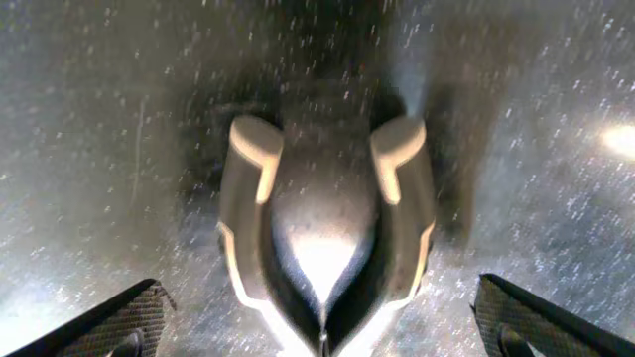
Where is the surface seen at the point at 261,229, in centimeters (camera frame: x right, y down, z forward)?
(-1.5, 1.5, 9.6)

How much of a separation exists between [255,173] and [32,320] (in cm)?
11.9

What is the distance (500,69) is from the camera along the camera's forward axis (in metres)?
0.079

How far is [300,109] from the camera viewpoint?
8.5cm

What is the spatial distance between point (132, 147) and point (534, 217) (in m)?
0.124

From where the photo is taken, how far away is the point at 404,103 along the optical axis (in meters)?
0.084

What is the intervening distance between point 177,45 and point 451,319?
133 millimetres

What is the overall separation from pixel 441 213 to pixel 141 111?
9.2 centimetres

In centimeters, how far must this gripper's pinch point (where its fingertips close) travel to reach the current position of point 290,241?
1.9

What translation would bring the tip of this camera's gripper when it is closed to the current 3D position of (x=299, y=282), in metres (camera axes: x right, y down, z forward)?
(-0.004, 0.001, 0.019)

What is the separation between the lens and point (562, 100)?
83mm

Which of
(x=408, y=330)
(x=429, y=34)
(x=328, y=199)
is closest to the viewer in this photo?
(x=429, y=34)

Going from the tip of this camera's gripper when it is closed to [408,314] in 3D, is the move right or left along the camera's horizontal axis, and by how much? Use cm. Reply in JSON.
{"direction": "right", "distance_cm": 3.8}

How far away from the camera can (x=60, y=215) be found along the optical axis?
0.102m

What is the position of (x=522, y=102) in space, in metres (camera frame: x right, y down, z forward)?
(0.055, -0.020, 0.083)

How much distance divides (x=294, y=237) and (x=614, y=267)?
0.112 meters

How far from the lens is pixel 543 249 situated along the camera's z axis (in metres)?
0.108

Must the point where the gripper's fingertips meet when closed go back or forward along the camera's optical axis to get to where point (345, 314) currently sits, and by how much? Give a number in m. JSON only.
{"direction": "forward", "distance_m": 0.020}

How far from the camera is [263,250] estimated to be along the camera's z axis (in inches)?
3.89

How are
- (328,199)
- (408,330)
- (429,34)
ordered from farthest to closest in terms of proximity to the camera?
(408,330)
(328,199)
(429,34)

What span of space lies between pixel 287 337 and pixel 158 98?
8.6 cm

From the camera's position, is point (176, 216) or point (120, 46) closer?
point (120, 46)

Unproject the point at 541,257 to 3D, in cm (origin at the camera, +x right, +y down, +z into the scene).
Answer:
(7.9, 2.7, 11.0)

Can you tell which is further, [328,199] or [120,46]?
[328,199]

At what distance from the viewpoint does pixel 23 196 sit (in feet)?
0.322

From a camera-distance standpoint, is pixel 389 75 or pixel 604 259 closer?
pixel 389 75

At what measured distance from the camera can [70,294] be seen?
0.120 m
